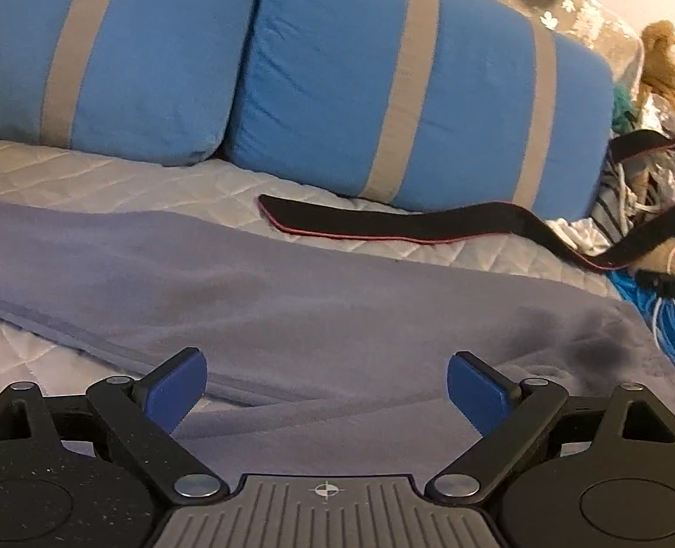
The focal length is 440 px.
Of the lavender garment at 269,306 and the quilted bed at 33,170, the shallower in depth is the lavender garment.
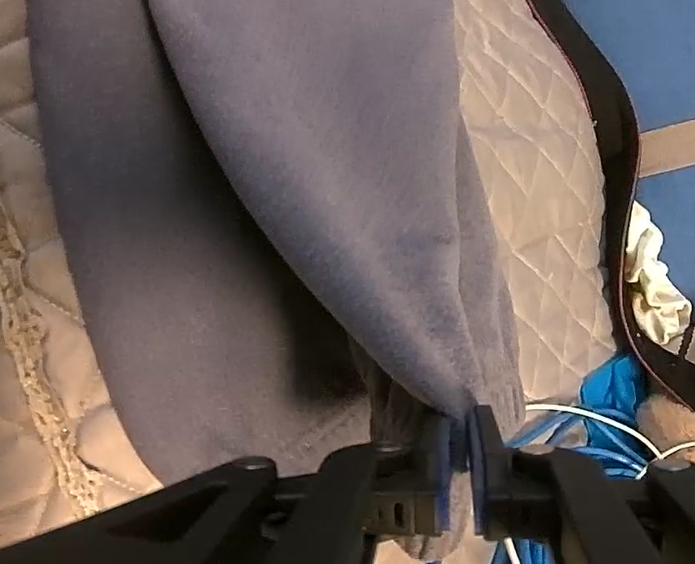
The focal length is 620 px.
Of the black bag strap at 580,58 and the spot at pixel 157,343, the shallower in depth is the spot at pixel 157,343.
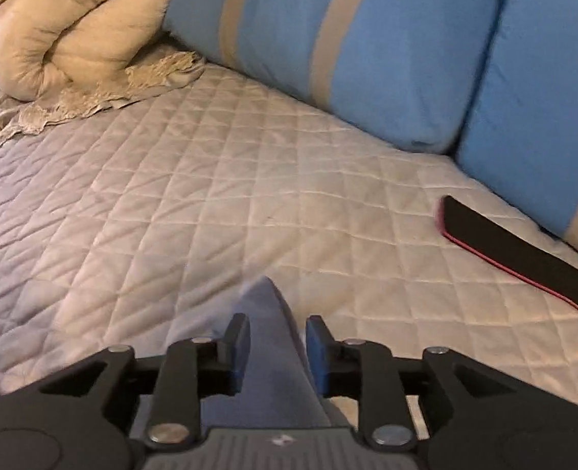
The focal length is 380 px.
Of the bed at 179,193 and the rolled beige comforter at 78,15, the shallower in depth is the bed.
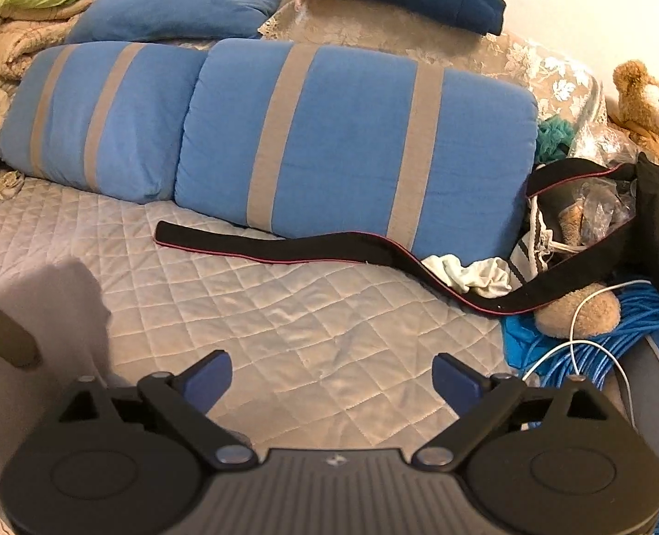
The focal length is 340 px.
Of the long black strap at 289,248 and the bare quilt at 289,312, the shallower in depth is the bare quilt.
